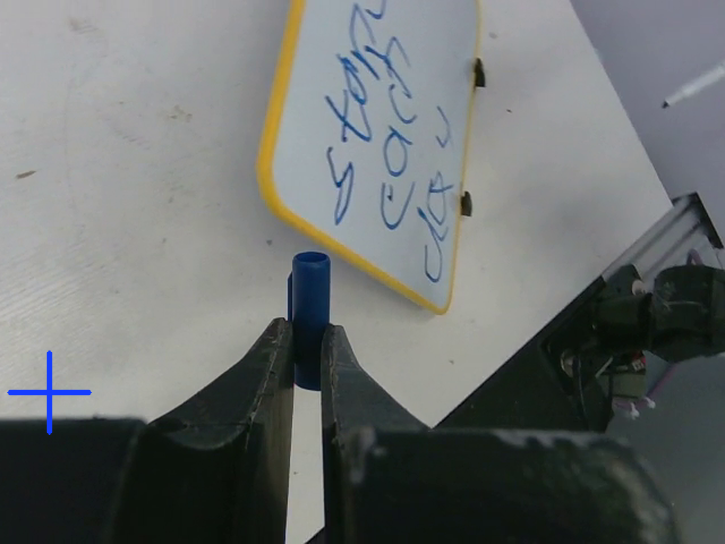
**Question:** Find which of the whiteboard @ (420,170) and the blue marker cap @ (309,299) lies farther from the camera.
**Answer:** the whiteboard

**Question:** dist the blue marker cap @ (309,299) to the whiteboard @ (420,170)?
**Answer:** about 290 millimetres

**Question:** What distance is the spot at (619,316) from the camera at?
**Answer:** about 554 millimetres

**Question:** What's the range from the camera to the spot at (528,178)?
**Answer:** about 588 millimetres

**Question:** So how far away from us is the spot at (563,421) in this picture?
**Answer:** about 539 millimetres

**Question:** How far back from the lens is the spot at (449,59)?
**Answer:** about 465 millimetres

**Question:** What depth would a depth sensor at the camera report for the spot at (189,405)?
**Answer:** about 81 millimetres

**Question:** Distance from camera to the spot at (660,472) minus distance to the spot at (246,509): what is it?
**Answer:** about 549 millimetres

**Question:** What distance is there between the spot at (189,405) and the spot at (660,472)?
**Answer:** about 686 millimetres

